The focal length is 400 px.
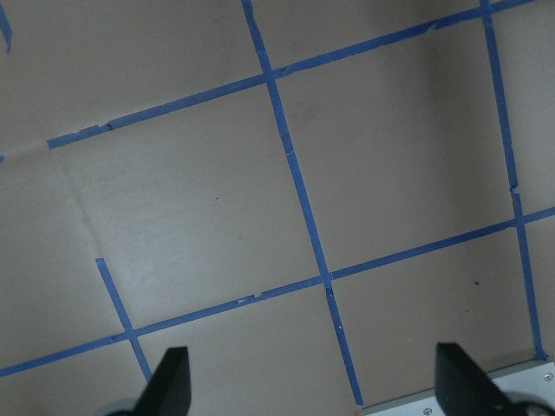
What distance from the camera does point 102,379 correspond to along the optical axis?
496 mm

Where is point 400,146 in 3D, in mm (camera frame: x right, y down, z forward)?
(131, -65, 446)

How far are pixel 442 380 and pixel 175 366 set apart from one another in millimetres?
91

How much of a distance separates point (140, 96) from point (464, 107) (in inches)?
13.78

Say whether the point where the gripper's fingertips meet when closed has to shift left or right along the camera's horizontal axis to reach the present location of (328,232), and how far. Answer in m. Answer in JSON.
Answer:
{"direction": "right", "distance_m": 0.042}

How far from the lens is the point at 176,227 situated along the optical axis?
456 millimetres

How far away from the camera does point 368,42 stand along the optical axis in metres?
0.420

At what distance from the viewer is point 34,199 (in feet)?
1.451

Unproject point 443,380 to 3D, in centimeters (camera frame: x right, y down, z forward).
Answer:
(5.6, 6.1, 13.8)

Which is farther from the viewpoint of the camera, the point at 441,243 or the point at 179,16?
the point at 441,243

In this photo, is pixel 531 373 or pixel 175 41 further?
pixel 531 373

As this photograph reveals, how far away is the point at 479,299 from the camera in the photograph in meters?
0.493

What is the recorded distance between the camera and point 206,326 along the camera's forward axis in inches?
19.12

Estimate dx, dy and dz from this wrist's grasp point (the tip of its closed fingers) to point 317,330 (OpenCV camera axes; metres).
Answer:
(0.032, 0.094, 0.334)

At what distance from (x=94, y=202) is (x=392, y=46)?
1.195ft

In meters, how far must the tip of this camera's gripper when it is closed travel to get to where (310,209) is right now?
0.304

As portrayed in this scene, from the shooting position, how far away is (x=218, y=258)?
0.467 meters

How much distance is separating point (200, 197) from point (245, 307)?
0.144m

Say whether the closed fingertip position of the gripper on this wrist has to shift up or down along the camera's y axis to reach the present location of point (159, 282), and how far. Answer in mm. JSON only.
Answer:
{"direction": "down", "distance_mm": 31}

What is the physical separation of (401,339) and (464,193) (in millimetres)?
195

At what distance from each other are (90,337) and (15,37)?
0.342 metres

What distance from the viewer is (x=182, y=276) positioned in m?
0.470

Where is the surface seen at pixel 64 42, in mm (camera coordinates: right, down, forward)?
(-223, -166, 407)

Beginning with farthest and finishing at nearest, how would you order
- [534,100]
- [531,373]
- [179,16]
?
[531,373] → [534,100] → [179,16]

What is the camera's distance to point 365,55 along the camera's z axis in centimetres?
42.3

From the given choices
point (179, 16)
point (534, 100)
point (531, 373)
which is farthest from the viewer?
point (531, 373)
